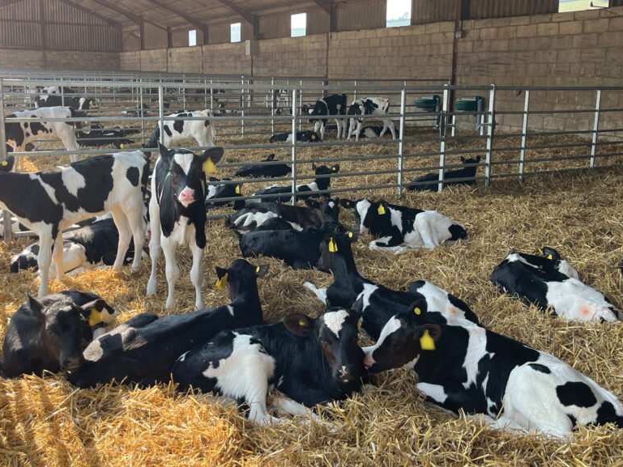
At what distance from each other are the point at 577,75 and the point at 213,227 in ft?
33.5

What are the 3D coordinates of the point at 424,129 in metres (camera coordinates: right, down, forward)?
(3.13, -2.86, 16.89)

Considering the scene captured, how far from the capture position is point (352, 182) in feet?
32.3

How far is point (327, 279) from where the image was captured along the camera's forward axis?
5624 mm

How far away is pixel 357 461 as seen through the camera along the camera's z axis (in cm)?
286

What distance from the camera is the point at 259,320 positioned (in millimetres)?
4366

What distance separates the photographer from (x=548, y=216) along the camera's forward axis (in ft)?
24.3

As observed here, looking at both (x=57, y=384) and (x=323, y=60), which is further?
(x=323, y=60)

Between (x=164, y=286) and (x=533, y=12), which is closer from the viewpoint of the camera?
(x=164, y=286)

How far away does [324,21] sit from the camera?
2251 centimetres

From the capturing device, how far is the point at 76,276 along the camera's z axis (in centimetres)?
565

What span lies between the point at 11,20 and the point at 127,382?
37934 millimetres

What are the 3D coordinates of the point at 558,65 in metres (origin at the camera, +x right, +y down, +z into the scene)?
(5.69, -3.87, 14.16)

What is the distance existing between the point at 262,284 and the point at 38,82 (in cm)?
451

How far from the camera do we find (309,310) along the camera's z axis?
4934 mm

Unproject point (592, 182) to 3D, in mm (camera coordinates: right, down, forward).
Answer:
(4267, -775, 9334)

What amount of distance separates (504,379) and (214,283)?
2.91m

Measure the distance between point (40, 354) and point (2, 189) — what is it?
205cm

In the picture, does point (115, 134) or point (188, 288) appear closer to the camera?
point (188, 288)

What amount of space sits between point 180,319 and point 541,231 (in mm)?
4530

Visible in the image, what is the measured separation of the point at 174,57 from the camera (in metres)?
34.9

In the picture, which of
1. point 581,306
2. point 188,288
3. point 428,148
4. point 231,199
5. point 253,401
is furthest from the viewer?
point 428,148

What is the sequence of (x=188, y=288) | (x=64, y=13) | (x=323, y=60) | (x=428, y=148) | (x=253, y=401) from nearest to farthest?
(x=253, y=401) < (x=188, y=288) < (x=428, y=148) < (x=323, y=60) < (x=64, y=13)
